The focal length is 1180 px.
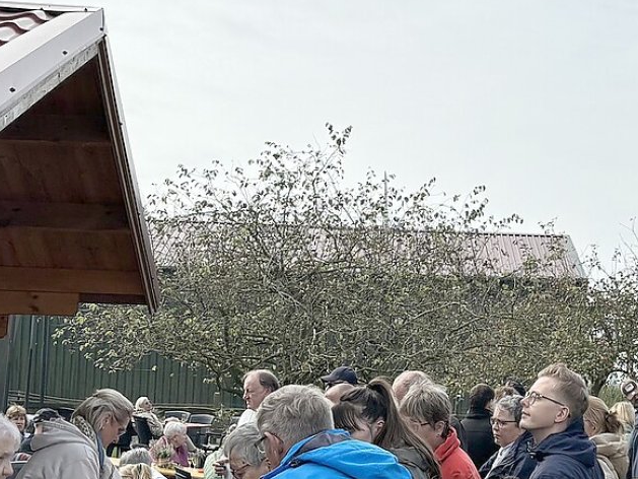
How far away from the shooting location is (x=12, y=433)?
4.41 m

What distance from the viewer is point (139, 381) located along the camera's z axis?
89.8ft

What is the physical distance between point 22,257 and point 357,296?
953 cm

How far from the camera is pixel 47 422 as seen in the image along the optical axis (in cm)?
566

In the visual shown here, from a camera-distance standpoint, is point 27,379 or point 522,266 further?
point 27,379

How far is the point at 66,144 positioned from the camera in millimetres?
5873

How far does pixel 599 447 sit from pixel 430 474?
3107 mm

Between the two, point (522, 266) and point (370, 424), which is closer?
point (370, 424)

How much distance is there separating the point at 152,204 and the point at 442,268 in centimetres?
485

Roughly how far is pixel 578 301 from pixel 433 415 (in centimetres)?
1216

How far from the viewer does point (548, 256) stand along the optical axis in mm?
20835

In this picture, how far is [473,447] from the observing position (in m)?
9.24

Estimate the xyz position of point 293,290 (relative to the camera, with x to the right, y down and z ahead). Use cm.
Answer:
(-34, 74, 1702)

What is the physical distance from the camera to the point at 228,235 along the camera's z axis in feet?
59.9

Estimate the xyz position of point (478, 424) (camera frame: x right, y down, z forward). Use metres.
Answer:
(1.28, 1.49, 9.34)

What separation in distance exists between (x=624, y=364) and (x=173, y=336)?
6.70 metres

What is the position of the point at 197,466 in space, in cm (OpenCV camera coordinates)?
(-148, 281, 1482)

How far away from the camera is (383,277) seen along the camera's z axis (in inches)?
669

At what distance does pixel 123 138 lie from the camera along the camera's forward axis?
230 inches

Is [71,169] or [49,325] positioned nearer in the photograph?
[71,169]

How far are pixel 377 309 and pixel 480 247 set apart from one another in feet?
13.1

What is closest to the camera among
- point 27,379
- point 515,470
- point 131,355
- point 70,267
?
point 515,470

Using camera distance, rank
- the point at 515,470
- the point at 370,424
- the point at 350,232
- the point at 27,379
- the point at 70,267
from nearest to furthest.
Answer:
the point at 370,424
the point at 515,470
the point at 70,267
the point at 350,232
the point at 27,379
